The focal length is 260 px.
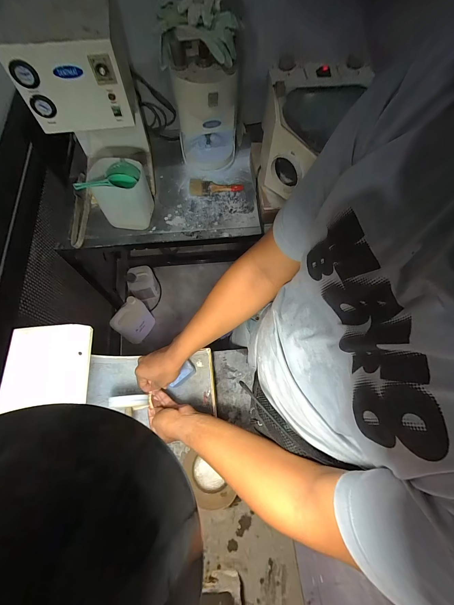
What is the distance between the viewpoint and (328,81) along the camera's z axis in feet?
2.236

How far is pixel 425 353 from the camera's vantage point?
0.191 metres

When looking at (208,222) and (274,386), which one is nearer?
(274,386)

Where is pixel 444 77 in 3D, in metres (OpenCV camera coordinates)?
(0.155, -0.161, 0.183)

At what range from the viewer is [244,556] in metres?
0.550

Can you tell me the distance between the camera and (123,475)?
0.405ft

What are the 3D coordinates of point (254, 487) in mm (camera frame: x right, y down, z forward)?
(37, 255, 358)

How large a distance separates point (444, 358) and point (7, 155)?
127.1 cm

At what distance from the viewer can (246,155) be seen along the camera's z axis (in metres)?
1.014

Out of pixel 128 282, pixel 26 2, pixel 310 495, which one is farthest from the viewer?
pixel 128 282

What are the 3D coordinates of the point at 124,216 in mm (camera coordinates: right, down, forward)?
(-324, -273, 809)

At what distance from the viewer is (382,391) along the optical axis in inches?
8.79

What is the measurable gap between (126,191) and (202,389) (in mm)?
593

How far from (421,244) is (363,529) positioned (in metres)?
0.256

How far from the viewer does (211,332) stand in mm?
492

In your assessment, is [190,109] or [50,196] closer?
[190,109]

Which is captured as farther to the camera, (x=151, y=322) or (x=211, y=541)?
(x=151, y=322)

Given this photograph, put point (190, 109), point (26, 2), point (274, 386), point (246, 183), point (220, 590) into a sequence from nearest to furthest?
point (274, 386)
point (220, 590)
point (26, 2)
point (190, 109)
point (246, 183)

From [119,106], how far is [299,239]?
0.635m

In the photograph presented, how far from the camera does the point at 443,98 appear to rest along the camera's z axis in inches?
7.29

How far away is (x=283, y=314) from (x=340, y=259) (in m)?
0.147

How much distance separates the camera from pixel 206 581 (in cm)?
52.0

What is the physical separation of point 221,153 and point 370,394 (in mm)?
1050
